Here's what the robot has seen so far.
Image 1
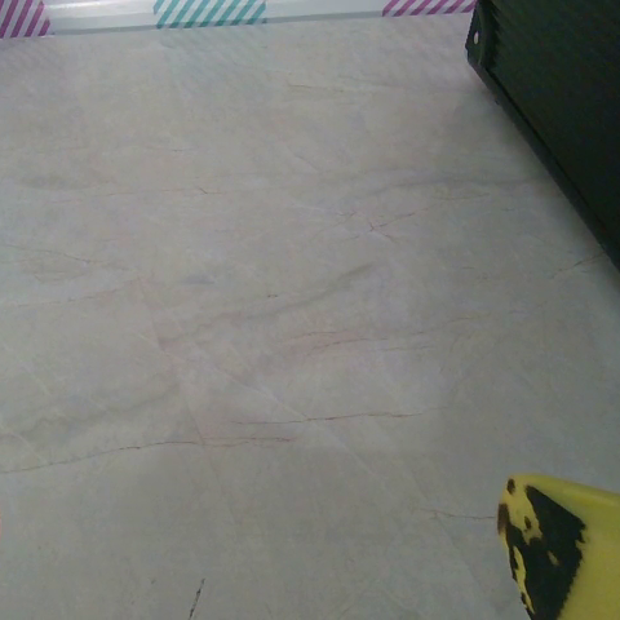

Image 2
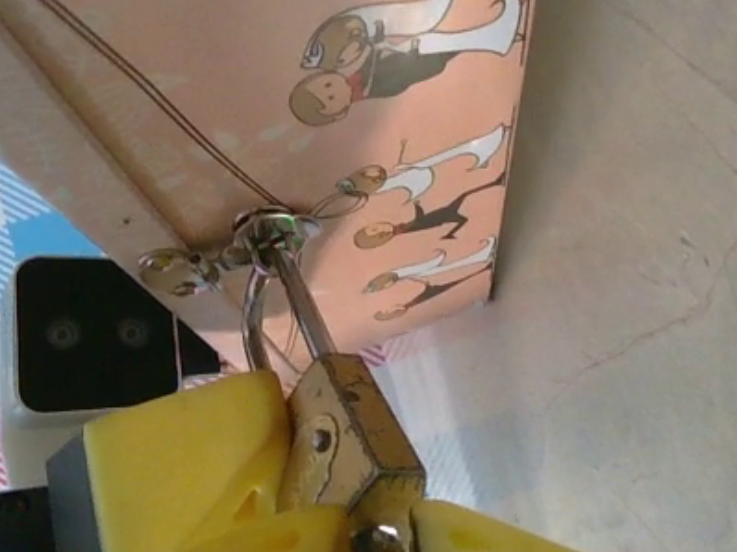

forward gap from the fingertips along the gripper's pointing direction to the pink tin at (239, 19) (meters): 0.033
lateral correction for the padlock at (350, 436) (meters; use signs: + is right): -0.003
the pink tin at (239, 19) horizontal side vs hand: left
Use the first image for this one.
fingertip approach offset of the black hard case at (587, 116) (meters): 0.140
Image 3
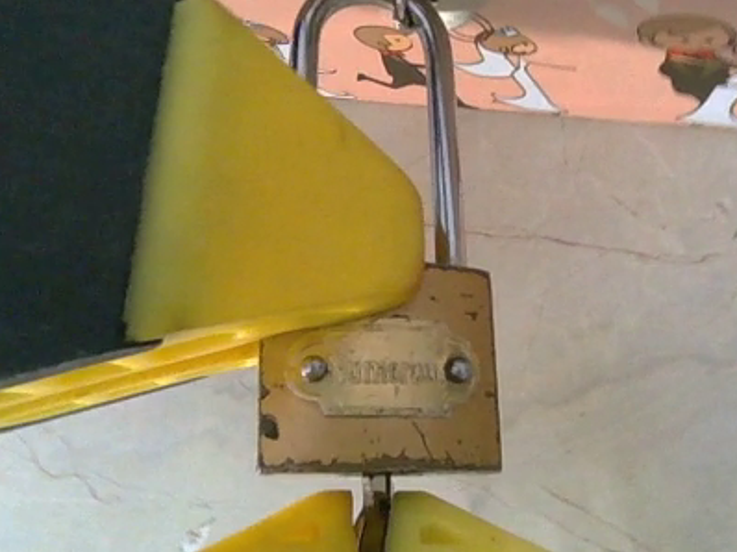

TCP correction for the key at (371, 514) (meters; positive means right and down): +0.000, -0.009
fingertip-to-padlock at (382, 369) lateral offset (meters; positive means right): +0.001
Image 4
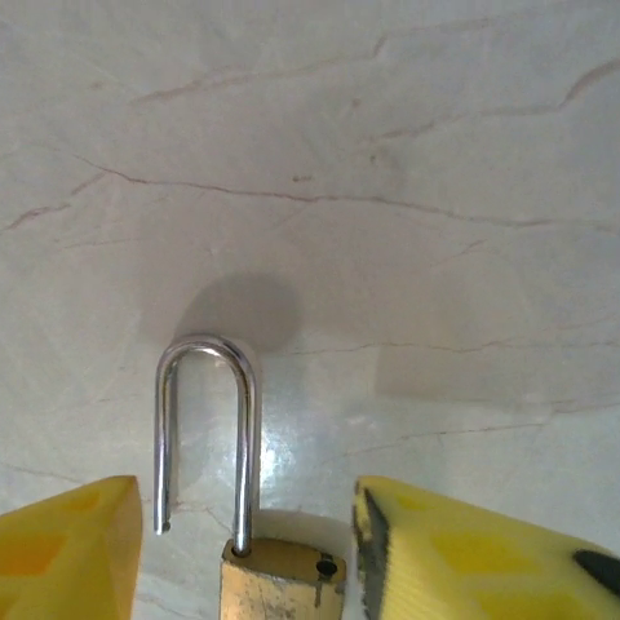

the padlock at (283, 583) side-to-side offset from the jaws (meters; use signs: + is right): +0.009
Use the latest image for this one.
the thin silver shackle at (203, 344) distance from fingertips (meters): 0.037
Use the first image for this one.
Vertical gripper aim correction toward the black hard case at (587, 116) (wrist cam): up
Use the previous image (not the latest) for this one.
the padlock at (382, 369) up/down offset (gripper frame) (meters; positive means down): -0.023
